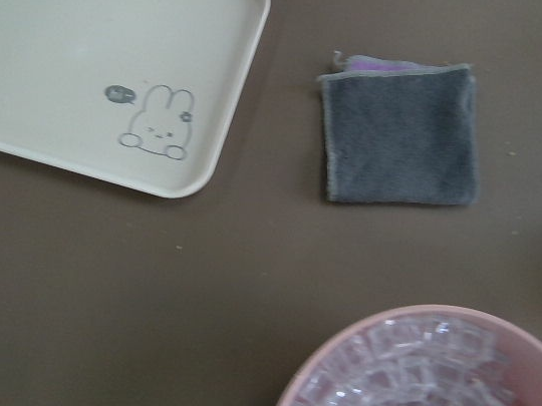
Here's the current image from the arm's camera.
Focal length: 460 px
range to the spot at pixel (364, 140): 15.6 inches
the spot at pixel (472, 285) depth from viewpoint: 15.2 inches
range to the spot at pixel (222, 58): 16.6 inches
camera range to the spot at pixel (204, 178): 15.5 inches
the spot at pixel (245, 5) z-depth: 17.0 inches
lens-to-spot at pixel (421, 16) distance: 17.0 inches
